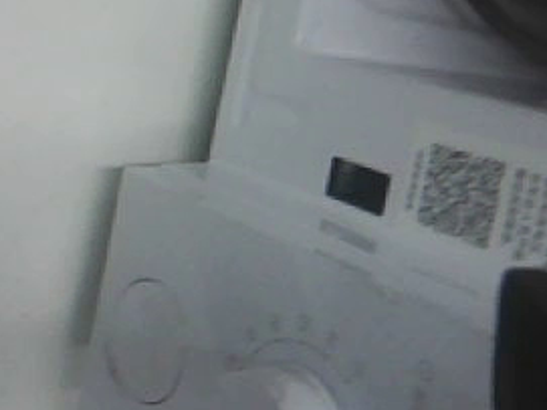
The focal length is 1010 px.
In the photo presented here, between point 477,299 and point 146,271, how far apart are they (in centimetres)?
10.8

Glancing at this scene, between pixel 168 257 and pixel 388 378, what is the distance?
8.2cm

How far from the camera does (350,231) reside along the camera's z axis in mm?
267

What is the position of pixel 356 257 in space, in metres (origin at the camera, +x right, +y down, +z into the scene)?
(0.020, 0.012, 0.253)

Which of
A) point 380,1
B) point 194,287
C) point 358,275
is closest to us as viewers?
point 358,275

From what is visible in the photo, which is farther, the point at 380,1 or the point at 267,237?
the point at 380,1

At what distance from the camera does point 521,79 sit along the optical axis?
0.390 meters

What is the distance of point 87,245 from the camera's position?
1.096 feet

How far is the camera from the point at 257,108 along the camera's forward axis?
0.305 m

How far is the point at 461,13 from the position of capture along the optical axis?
1.169 feet

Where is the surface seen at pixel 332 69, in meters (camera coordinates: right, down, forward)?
(0.016, -0.038, 0.284)

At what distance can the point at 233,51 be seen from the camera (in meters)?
0.319

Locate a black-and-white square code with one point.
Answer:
[459, 188]

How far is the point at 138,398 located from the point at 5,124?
0.090 meters

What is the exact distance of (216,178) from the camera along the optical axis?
30.8cm

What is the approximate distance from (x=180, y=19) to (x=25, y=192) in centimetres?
7.6

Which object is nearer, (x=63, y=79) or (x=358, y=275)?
(x=358, y=275)

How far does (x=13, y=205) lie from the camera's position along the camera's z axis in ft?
1.009
